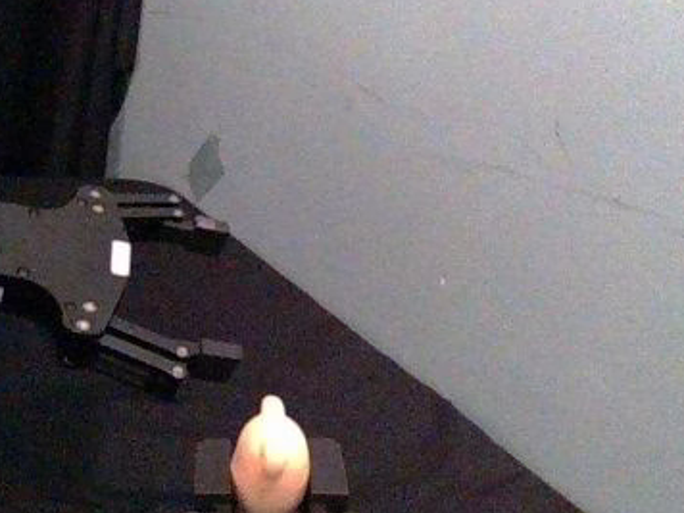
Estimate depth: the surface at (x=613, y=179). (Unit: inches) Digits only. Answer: 18.0
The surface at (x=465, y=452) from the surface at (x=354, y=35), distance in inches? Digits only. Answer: 12.9
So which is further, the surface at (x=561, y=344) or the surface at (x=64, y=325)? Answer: surface at (x=561, y=344)
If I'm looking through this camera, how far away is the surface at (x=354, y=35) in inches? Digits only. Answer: 23.9
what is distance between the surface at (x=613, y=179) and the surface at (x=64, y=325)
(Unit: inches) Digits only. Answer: 12.7
